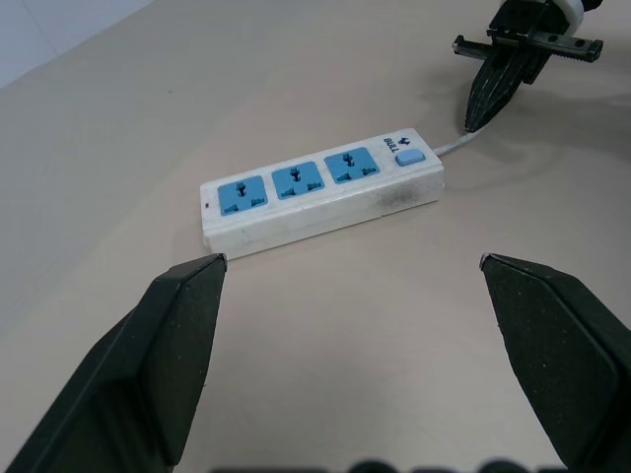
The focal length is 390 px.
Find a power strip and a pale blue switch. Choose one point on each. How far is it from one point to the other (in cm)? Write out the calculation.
Power strip: pixel (272, 206), depth ≈ 27.2 cm
Pale blue switch: pixel (408, 157), depth ≈ 27.9 cm
Gap across the image ≈ 10.3 cm
Depth gap = 27.9 − 27.2 = 0.7 cm
Total distance = √(gap across the image² + depth gap²) = √(10.3² + 0.7²) = 10.3 cm
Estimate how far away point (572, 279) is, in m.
0.077
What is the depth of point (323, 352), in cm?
22.8
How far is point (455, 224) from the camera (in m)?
0.278
